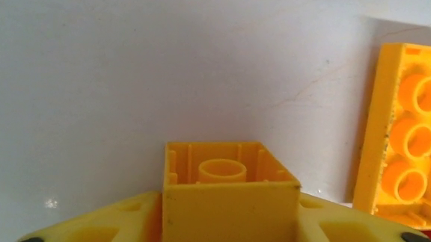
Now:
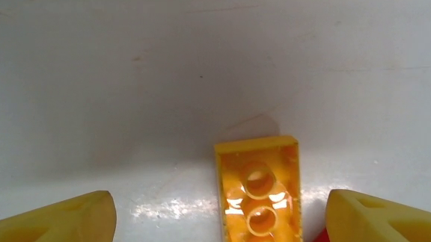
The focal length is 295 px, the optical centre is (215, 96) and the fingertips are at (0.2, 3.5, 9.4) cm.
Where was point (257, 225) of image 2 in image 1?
[413, 145]
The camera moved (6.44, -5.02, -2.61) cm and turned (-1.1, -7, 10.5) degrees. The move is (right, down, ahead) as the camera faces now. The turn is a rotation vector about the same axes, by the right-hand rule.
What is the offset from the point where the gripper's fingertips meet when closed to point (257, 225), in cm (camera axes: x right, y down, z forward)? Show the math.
Match in image 1: (413, 145)
Lens distortion: small
Without the rotation = (413, 145) rotated by (1.1, 7, -10.5) degrees = (476, 100)
Parallax in x = 476 - 257 = 219 px
Pixels from centre = 476 - 215 = 261 px
Depth = (focal length * move right - pixels from centre * move ahead) / parallax = (295 * 6.44 - 261 * (-2.61)) / 219 = (1899.8 - (-681.21)) / 219 = 2581.01 / 219 = 11.8 cm
Right of the camera = (x - centre x) * depth / focal length = (257 - 215) * 11.8 / 295 = 1.7 cm
Down from the camera = (y - centre y) * depth / focal length = (225 - 96) * 11.8 / 295 = 5.2 cm
Offset = (right, down, depth) - fingertips = (1.7, 5.2, 11.8) - (0.2, 3.5, 9.4) = (1.5, 1.7, 2.4) cm
Is that point where the fingertips would close? no
